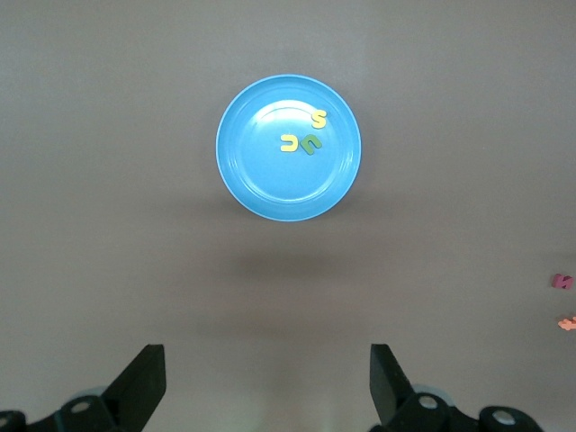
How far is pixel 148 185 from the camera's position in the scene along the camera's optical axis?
509 millimetres

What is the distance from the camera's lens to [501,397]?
59.8 centimetres

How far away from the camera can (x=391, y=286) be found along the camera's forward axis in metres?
0.55

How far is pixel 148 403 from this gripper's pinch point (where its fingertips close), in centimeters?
5.5

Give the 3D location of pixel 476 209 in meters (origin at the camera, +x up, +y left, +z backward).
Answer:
(0.016, -0.277, -0.518)

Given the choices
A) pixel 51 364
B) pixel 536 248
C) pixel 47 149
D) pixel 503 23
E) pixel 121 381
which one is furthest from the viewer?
pixel 51 364

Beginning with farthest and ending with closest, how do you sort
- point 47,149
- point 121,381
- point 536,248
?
1. point 536,248
2. point 47,149
3. point 121,381

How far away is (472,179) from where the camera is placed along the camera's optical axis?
0.51 m

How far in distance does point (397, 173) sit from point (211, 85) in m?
0.29

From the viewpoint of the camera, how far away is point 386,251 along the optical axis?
533 mm

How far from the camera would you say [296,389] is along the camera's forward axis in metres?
0.59

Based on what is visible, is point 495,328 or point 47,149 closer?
point 47,149

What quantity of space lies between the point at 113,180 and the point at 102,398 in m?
0.46

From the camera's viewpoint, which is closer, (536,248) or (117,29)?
(117,29)

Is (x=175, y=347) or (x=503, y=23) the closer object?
(x=503, y=23)

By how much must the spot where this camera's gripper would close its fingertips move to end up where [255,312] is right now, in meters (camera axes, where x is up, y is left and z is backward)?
(-0.086, 0.047, -0.394)

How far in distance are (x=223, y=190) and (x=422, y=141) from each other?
293mm

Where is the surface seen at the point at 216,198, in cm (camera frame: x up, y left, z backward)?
(3.2, 10.9, -51.3)

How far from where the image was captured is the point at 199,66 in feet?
1.54

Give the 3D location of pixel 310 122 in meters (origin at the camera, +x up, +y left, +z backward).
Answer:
(0.134, -0.027, -0.481)

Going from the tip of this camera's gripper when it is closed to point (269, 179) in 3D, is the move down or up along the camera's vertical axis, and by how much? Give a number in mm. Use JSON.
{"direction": "up", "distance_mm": 120}

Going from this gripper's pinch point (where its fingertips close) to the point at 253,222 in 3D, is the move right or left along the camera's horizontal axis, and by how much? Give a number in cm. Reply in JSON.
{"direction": "left", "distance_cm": 4.6}

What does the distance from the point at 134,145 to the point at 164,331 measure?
0.979ft

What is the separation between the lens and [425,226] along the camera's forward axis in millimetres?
524

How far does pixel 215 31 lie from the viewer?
1.501 feet

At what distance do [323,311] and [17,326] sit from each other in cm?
50.0

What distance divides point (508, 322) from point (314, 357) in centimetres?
32.3
